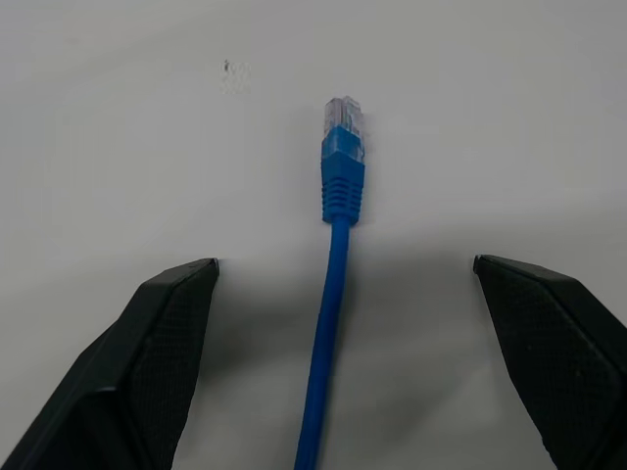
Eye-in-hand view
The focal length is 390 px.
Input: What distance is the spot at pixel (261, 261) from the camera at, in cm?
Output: 10.6 cm
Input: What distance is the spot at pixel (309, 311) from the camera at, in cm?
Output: 10.1 cm
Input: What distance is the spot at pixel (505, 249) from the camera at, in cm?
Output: 11.0 cm
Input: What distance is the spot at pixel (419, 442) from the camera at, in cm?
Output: 9.1 cm
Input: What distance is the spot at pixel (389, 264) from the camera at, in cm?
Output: 10.6 cm
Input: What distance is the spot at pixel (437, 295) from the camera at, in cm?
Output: 10.4 cm
